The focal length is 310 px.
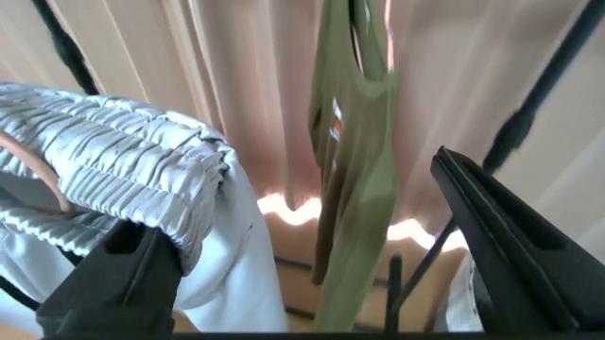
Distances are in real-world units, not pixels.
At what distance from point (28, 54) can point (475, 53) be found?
3.743ft

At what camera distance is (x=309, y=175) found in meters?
1.09

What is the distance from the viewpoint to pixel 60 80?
3.044ft

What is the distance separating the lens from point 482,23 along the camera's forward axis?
572 mm

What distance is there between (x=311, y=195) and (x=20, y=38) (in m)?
0.99

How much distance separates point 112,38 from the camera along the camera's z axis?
79.4 centimetres

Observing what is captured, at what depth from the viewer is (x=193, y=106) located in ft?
3.04

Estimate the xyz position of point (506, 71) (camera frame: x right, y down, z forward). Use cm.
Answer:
(44.2, -21.2, 65.6)

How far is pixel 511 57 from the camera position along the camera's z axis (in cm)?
62.9

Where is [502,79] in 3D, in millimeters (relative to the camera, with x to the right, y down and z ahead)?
(444, -198, 671)

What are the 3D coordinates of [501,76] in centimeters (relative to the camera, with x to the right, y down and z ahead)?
(43.7, -20.5, 66.5)

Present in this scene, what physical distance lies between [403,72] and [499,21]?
191 mm

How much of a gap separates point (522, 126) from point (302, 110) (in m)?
0.57

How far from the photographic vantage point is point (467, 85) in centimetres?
68.4

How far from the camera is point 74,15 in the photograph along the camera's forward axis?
744 millimetres

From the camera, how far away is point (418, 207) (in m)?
1.06
